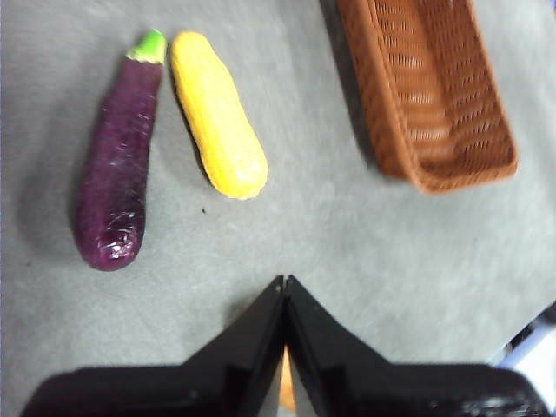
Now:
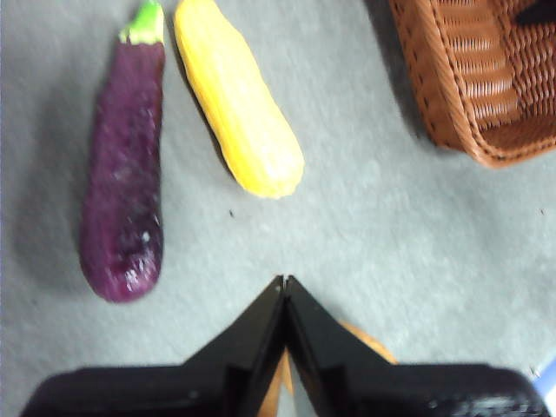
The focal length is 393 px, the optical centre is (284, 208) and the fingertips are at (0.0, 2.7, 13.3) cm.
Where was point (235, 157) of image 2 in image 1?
[212, 162]
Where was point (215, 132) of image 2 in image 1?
[196, 140]
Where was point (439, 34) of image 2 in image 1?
[388, 84]
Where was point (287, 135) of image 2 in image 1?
[257, 149]
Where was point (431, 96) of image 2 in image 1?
[381, 134]
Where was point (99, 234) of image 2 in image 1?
[93, 207]
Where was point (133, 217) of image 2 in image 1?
[123, 197]
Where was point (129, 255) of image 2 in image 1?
[116, 229]
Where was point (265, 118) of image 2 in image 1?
[239, 133]
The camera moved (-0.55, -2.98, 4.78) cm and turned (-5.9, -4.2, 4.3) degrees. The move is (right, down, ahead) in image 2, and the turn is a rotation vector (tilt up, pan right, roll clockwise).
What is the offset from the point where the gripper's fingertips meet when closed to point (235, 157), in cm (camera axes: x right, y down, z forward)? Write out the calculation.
In image 1: (212, 162)
Lens distortion: small
Corrected for the turn = (212, 162) rotated by (5.9, 4.2, -4.3) degrees = (236, 126)
Parallax in y = 126 - 157 = -31 px
Pixels from centre = 126 - 208 = -82 px
Depth = (focal length * move down - pixels from centre * move ahead) / parallax = (393 * (-2.98) - (-82) * 4.78) / (-31) = (-1171.14 - (-391.96)) / (-31) = -779.18 / (-31) = 25.1 cm
Right of the camera = (x - centre x) * depth / focal length = (235 - 284) * 25.1 / 393 = -3.1 cm
Down from the camera = (y - centre y) * depth / focal length = (157 - 208) * 25.1 / 393 = -3.3 cm
Offset = (right, down, depth) - fingertips = (-3.1, -3.3, 25.1) - (0.0, 2.7, 13.3) = (-3.1, -6.0, 11.8) cm
Would the fingertips close on that exact spot? no
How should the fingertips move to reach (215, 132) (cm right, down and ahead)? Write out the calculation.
In image 1: (196, 140)
Lens distortion: small
Corrected for the turn = (196, 140) rotated by (5.9, 4.2, -4.3) degrees = (218, 105)
Parallax in y = 105 - 132 = -27 px
Pixels from centre = 105 - 208 = -103 px
Depth = (focal length * move down - pixels from centre * move ahead) / parallax = (393 * (-2.98) - (-103) * 4.78) / (-27) = (-1171.14 - (-492.34)) / (-27) = -678.8 / (-27) = 25.1 cm
Right of the camera = (x - centre x) * depth / focal length = (215 - 284) * 25.1 / 393 = -4.4 cm
Down from the camera = (y - centre y) * depth / focal length = (132 - 208) * 25.1 / 393 = -4.9 cm
Offset = (right, down, depth) - fingertips = (-4.4, -4.9, 25.1) - (0.0, 2.7, 13.3) = (-4.4, -7.6, 11.8) cm
Would the fingertips close on that exact spot? no
